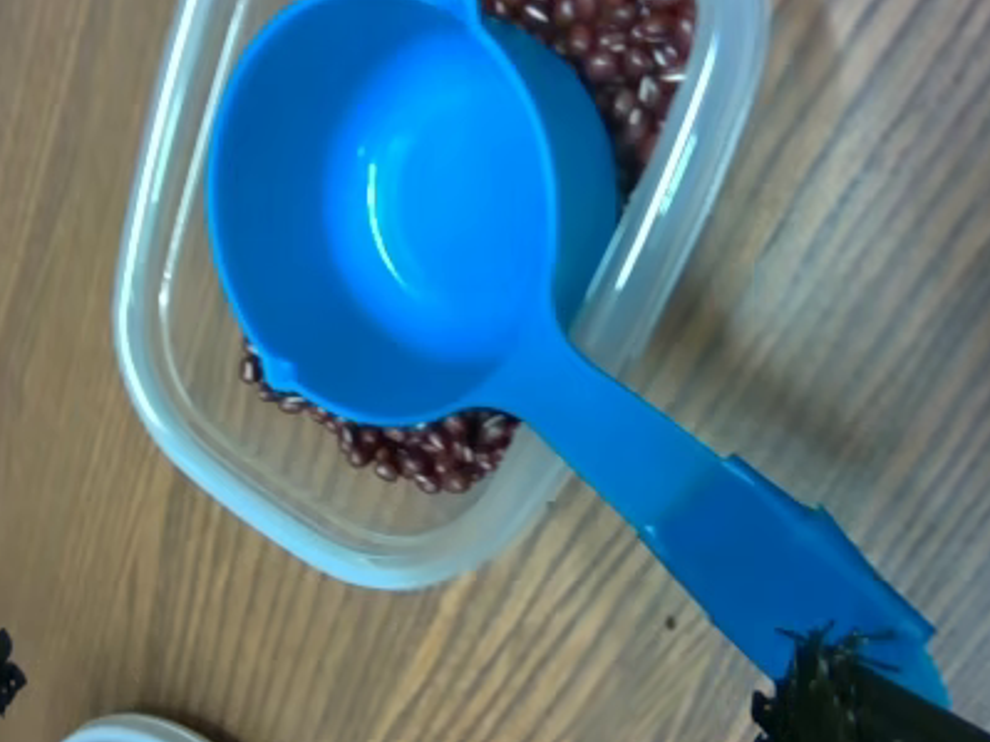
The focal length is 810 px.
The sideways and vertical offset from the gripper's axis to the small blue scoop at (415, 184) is 0.2 inches right and 1.3 inches up.
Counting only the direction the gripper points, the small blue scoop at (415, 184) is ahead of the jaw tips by 5.3 inches.
